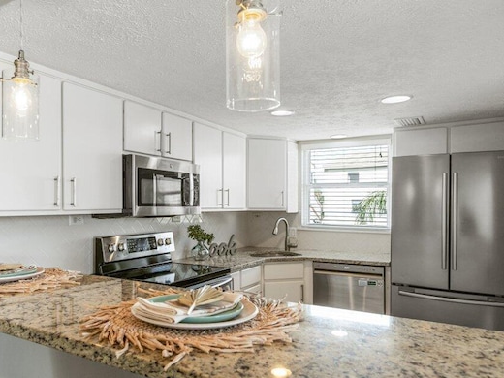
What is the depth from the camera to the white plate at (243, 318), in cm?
91.4
